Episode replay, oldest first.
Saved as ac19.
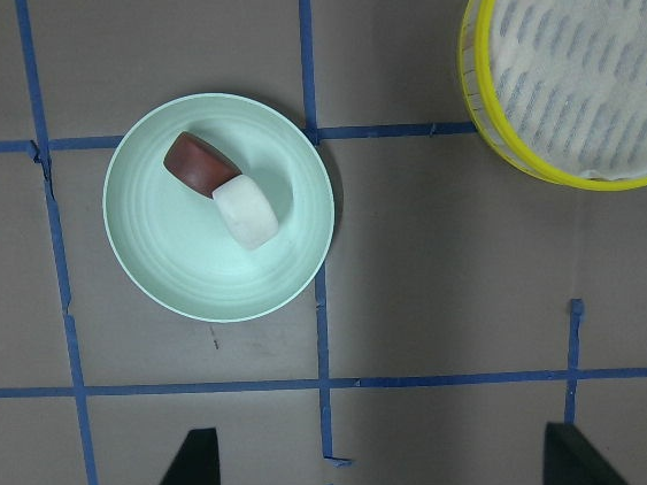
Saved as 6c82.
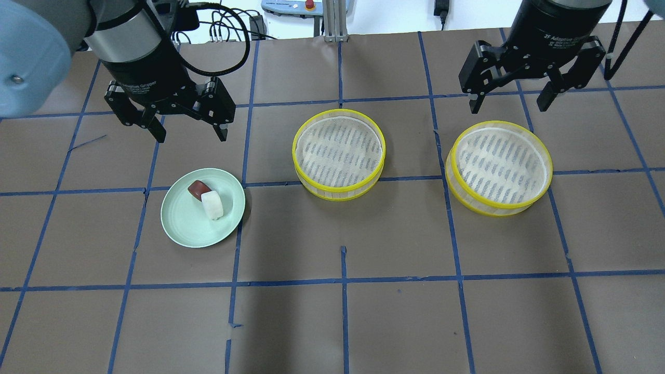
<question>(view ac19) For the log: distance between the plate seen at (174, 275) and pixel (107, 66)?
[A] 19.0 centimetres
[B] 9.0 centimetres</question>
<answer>A</answer>
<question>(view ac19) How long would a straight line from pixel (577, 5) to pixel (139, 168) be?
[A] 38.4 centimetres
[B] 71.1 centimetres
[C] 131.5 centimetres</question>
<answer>A</answer>
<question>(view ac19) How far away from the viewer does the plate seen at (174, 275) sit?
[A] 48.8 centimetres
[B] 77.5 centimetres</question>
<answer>A</answer>
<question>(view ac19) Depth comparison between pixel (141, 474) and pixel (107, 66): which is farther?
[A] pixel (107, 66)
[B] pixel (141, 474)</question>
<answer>B</answer>
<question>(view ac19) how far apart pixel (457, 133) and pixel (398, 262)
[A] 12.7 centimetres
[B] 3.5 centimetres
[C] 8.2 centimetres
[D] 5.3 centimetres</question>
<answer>A</answer>
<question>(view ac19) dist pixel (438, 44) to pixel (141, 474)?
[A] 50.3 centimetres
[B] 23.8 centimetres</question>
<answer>A</answer>
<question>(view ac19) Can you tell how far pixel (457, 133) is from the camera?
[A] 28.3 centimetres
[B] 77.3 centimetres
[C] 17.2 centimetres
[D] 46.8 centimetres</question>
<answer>D</answer>
